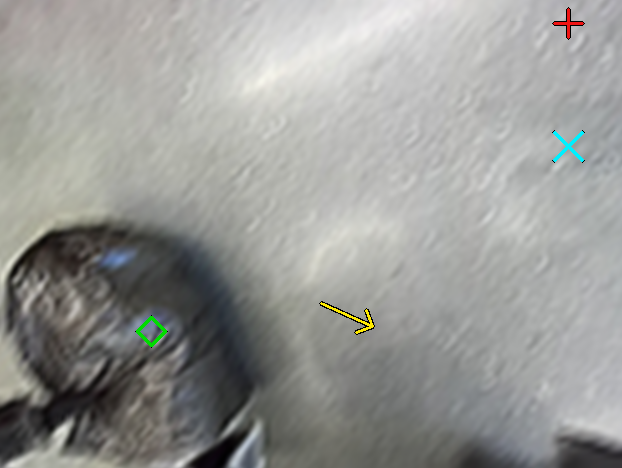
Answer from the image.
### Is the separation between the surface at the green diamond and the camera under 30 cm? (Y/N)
N.

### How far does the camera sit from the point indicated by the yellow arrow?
Around 57.9 cm.

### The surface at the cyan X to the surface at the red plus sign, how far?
Around 11.7 cm.

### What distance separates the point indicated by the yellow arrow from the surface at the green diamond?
Around 28.4 cm.

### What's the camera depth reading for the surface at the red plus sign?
Around 42.7 cm.

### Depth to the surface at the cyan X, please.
Around 44.5 cm.

